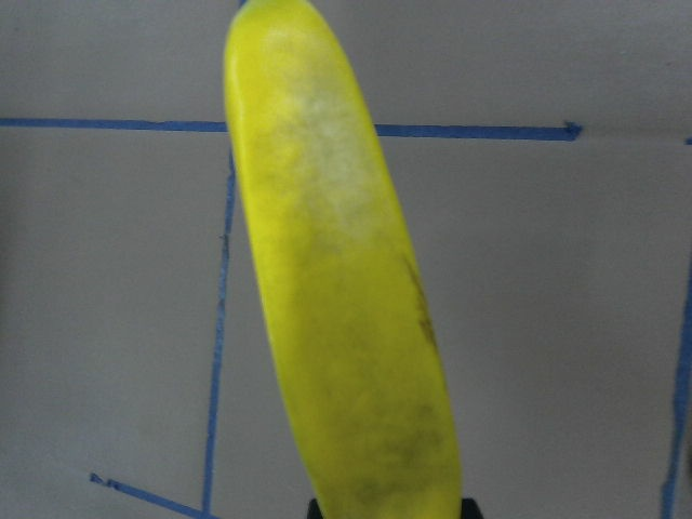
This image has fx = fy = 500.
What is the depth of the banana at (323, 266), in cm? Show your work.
True span ≈ 4.2 cm
Opposite edges: (259, 281), (410, 246)
Span in the image = √((410 - 259)² + (281 - 246)²) = 155 px
Depth = focal length × true span / span in the image = 500 × 4.2 / 155 = 13.5 cm
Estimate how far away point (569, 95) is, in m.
0.382
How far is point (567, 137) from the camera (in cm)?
38.4
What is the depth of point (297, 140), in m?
0.134
